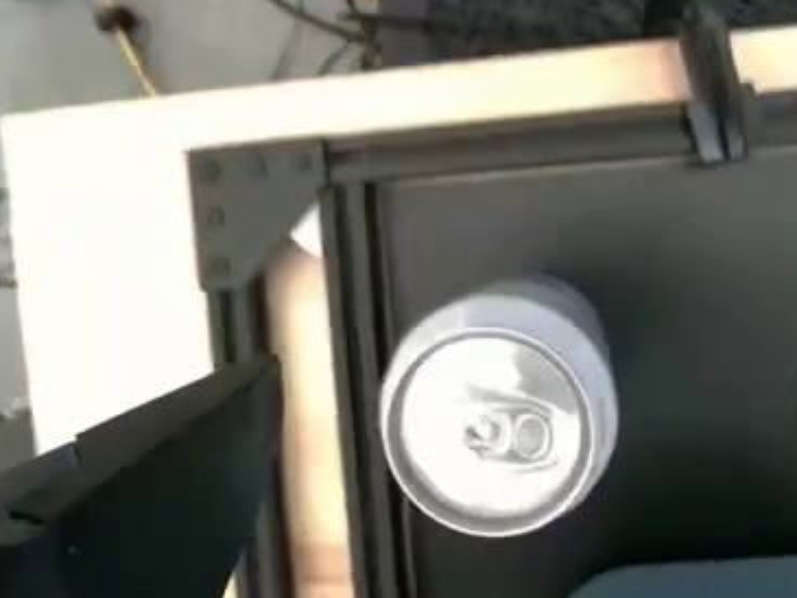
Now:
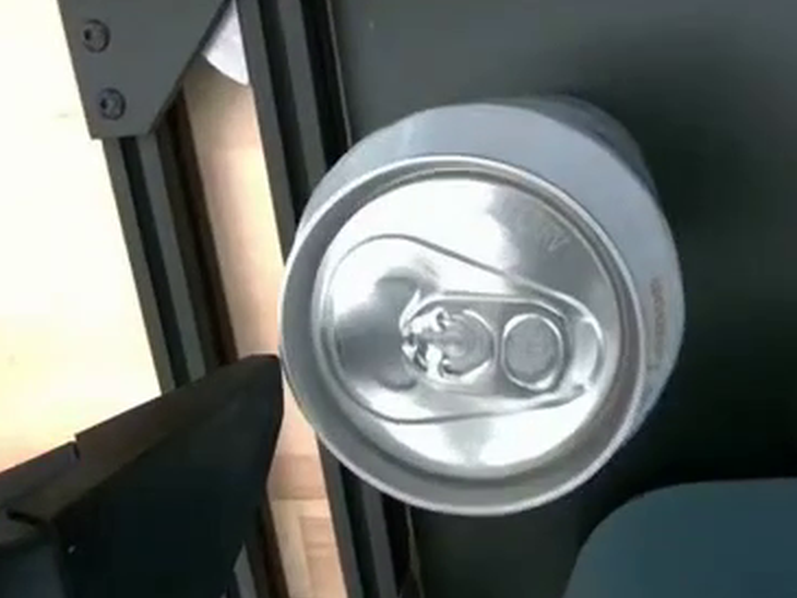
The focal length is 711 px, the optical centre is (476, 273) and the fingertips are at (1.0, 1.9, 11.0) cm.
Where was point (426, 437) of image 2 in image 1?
[463, 488]
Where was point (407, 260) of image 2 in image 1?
[460, 384]
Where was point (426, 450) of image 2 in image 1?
[461, 496]
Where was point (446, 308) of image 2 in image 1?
[483, 413]
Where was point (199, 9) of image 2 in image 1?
[291, 206]
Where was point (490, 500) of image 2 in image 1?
[496, 527]
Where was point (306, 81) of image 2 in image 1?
[365, 257]
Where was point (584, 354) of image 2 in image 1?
[560, 440]
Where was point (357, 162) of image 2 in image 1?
[432, 328]
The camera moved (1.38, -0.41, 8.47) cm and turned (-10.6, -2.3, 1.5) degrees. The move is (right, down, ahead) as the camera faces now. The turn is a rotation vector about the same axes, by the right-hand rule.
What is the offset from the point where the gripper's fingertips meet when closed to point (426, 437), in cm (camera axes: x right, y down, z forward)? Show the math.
Same point in image 1: (463, 488)
Lens distortion: small
With the camera's turn undone = (463, 488) rotated by (10.6, 2.3, -1.5) degrees = (495, 350)
Disparity in y = 350 - 437 = -87 px
Pixels from centre = 350 - 273 = 77 px
Depth = (focal length * move down - pixels from centre * move ahead) / disparity = (711 * (-0.41) - 77 * 8.47) / (-87) = (-291.51 - 652.19) / (-87) = -943.7 / (-87) = 10.8 cm
Right of the camera = (x - centre x) * depth / focal length = (426 - 476) * 10.8 / 711 = -0.8 cm
Down from the camera = (y - centre y) * depth / focal length = (437 - 273) * 10.8 / 711 = 2.5 cm
Offset = (right, down, depth) - fingertips = (-0.8, 2.5, 10.8) - (1.0, 1.9, 11.0) = (-1.8, 0.6, -0.2) cm
Would the fingertips close on that exact spot? yes
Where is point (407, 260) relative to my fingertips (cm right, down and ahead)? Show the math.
Same point in image 1: (460, 384)
Lens distortion: small
With the camera's turn undone = (460, 384) rotated by (10.6, 2.3, -1.5) degrees = (490, 252)
Disparity in x = 490 - 407 = 83 px
Pixels from centre = 490 - 476 = 14 px
Depth = (focal length * move right - pixels from centre * move ahead) / disparity = (711 * 1.38 - 14 * 8.47) / 83 = (981.18 - 118.58) / 83 = 862.6 / 83 = 10.4 cm
Right of the camera = (x - centre x) * depth / focal length = (407 - 476) * 10.4 / 711 = -1.0 cm
Down from the camera = (y - centre y) * depth / focal length = (260 - 273) * 10.4 / 711 = -0.2 cm
Offset = (right, down, depth) - fingertips = (-1.0, -0.2, 10.4) - (1.0, 1.9, 11.0) = (-2.0, -2.1, -0.6) cm
Would the fingertips close on that exact spot? no
